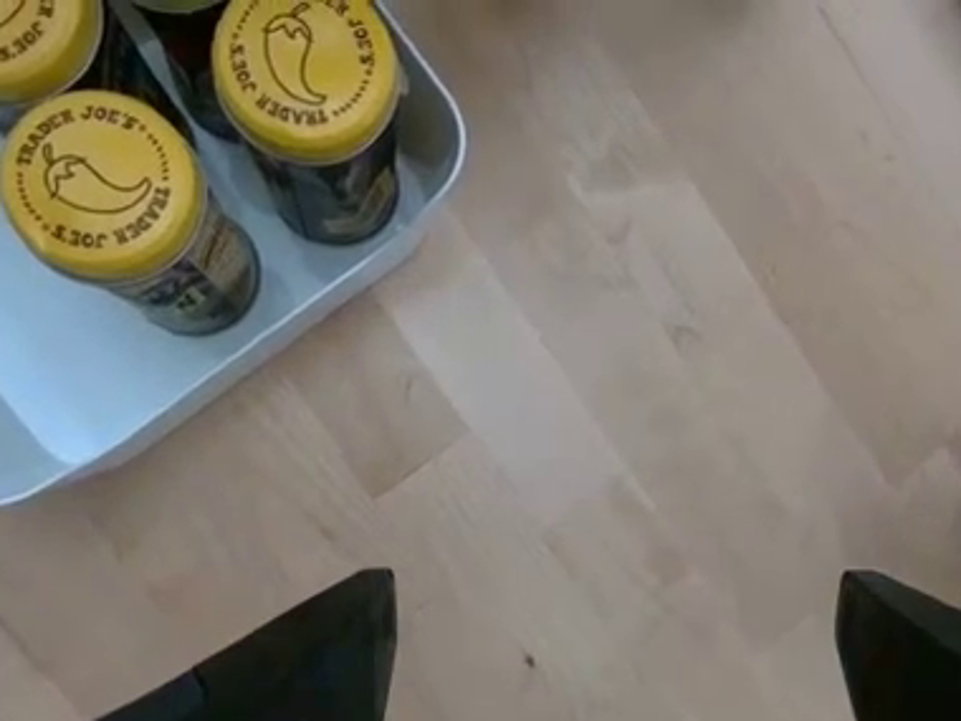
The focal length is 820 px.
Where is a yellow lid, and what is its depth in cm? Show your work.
Position in the image: (99, 178)
Edge pixels: (35, 252), (165, 122)
Apparent size = sqrt((165 - 35)^2 + (252 - 122)^2) = 184 px
Physical size ≈ 4.8 cm
Distance = focal length * physical size / apparent size = 820 * 4.8 / 184 = 21.4 cm
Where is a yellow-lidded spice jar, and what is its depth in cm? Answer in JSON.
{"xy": [6, 51], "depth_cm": 20.7}
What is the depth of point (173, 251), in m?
0.218
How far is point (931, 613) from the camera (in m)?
0.089
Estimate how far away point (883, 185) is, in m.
0.367
